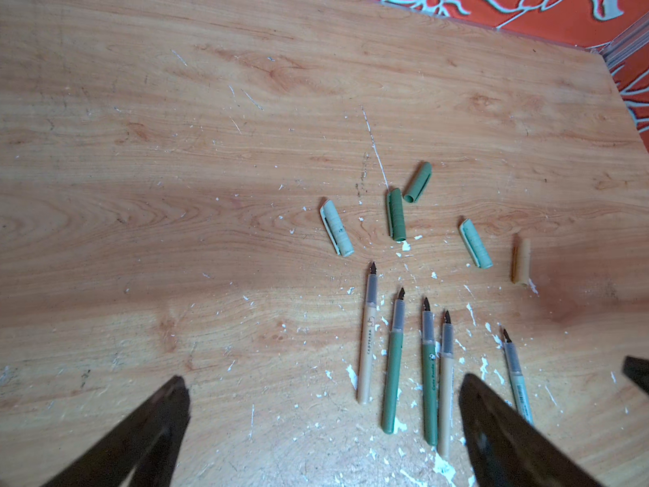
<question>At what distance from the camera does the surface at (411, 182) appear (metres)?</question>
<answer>0.338 m.</answer>
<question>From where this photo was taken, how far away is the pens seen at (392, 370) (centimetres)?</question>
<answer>26.2 cm.</answer>
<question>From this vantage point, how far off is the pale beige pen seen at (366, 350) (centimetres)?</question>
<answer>Roughly 25.8 cm from the viewpoint.</answer>
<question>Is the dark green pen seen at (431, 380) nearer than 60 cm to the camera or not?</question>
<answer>Yes.</answer>
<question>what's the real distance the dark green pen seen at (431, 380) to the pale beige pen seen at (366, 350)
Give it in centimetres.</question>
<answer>Estimated: 7.0 cm.</answer>
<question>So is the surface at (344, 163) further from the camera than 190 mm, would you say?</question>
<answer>Yes.</answer>
